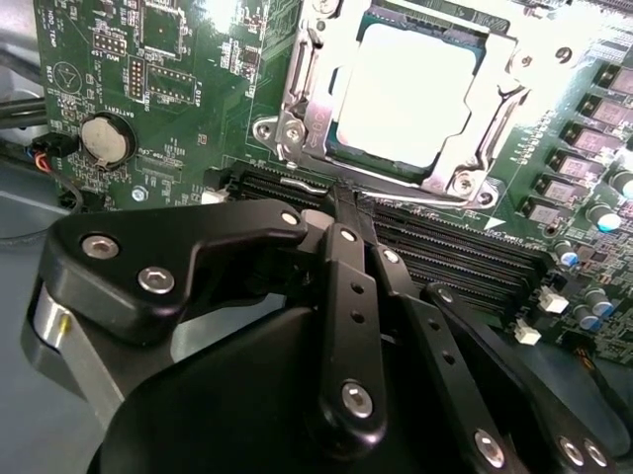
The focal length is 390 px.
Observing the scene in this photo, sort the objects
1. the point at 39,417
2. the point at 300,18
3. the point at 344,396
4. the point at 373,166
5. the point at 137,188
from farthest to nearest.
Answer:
the point at 137,188
the point at 373,166
the point at 300,18
the point at 39,417
the point at 344,396

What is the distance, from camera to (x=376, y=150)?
149mm

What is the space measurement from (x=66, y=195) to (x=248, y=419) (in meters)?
0.167

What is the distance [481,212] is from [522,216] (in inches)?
0.66

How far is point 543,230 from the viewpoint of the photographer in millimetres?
163

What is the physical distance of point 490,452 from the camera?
64mm

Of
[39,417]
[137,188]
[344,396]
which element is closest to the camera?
[344,396]

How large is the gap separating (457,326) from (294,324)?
0.049 m

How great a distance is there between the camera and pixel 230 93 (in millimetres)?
154

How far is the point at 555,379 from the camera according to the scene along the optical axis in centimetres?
17.5

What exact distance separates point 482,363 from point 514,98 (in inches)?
3.61

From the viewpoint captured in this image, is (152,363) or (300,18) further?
(300,18)

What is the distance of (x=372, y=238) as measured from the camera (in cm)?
12.8

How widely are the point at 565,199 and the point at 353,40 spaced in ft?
0.326

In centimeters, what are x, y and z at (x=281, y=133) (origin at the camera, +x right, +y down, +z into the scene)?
(-1.3, -4.0, 15.4)

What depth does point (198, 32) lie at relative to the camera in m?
0.144

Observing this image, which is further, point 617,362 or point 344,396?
point 617,362

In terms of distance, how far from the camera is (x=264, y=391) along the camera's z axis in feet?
0.216

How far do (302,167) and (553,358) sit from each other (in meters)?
0.150

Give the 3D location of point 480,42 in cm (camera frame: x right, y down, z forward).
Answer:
(5.4, -6.3, 12.7)

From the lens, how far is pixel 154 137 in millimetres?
168

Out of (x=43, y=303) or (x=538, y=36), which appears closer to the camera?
(x=43, y=303)

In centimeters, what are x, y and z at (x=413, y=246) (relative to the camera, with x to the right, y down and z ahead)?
(4.4, 0.5, 17.4)
